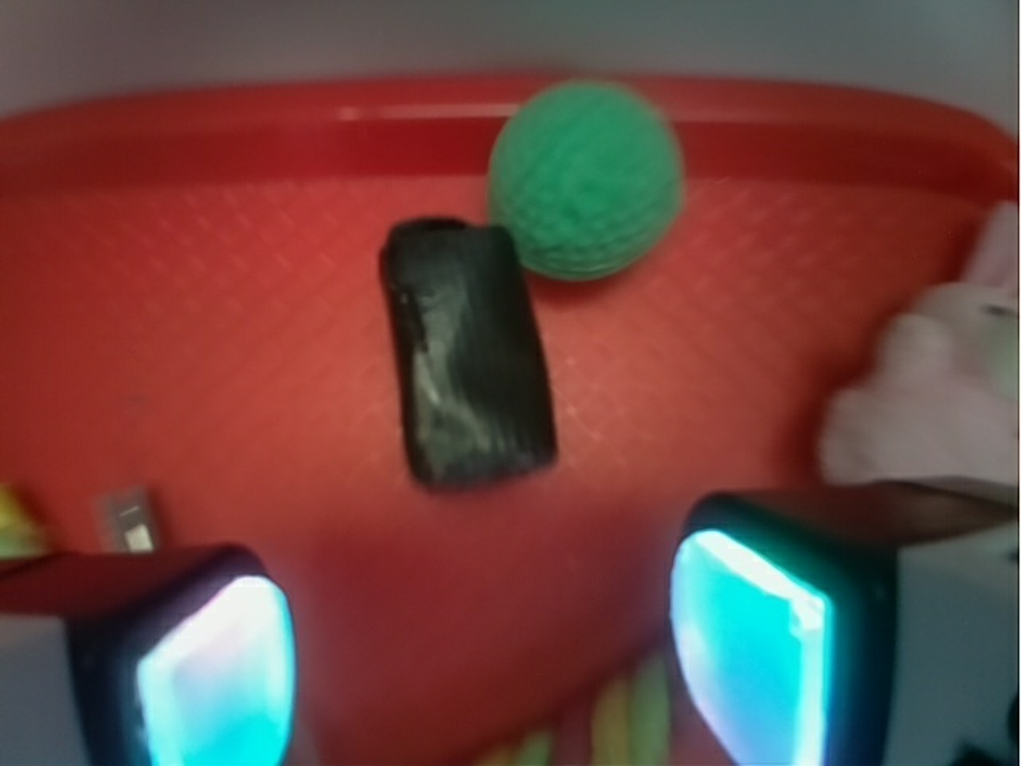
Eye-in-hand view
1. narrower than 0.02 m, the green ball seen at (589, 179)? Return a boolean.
False
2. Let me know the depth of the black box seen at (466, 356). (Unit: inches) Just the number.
3
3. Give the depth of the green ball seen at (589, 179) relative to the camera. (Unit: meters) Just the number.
0.09
